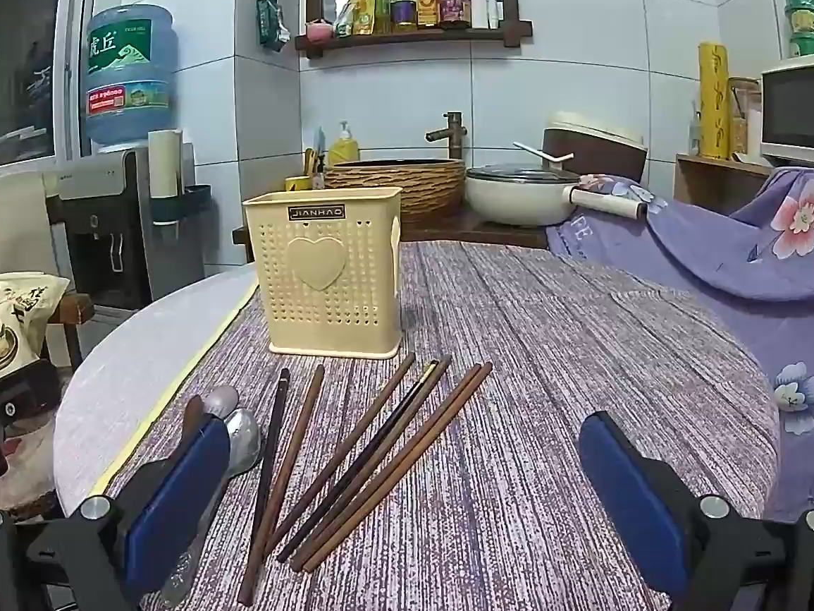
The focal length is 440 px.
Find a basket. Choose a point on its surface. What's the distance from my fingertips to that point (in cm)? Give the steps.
Where the fingertips would meet: pixel (405, 409), depth ≈ 12.9 cm
Basket: pixel (325, 250), depth ≈ 38.3 cm
Forward = object depth − fingertip depth = 38.3 − 12.9 = 25.4 cm
Right of the fingertips ≈ -6.9 cm
Down from the fingertips ≈ -7.2 cm
Total distance = √(forward² + right² + down²) = √(25.4² + (-6.9)² + (-7.2)²) = 27.3 cm
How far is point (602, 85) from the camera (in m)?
1.17
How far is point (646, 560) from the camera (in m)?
0.06
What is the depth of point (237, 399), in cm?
32.9
